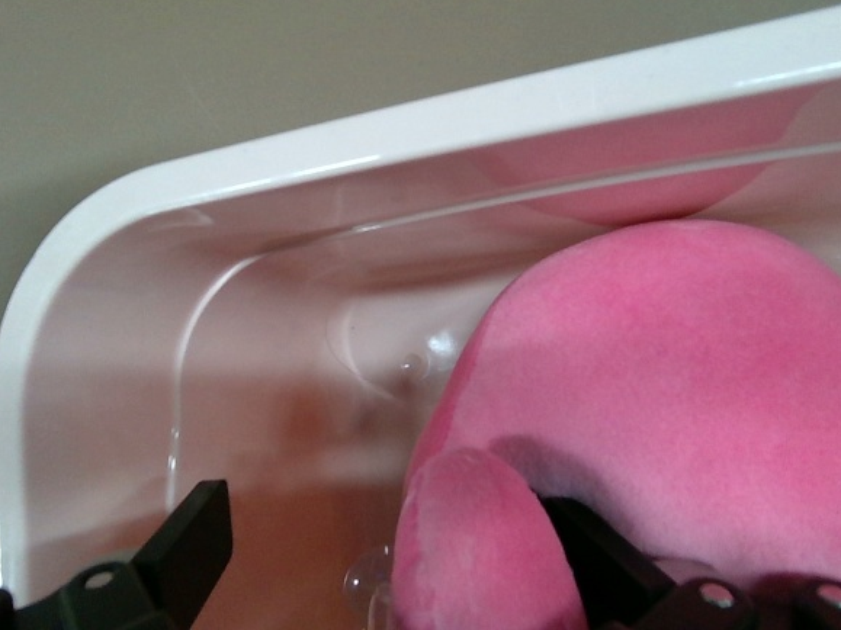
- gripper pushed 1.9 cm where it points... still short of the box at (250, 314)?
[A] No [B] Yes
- B
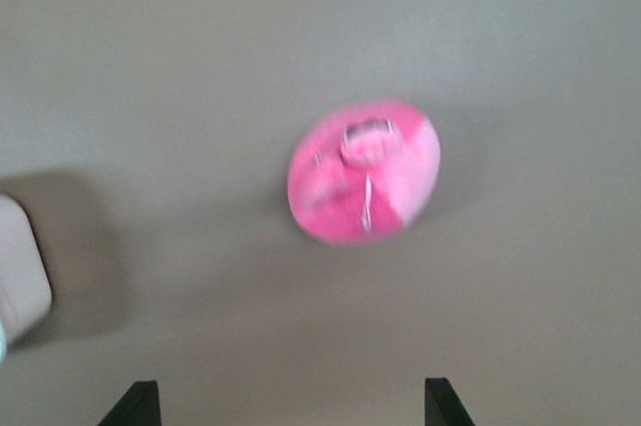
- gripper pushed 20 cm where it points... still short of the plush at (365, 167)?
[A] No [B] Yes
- B
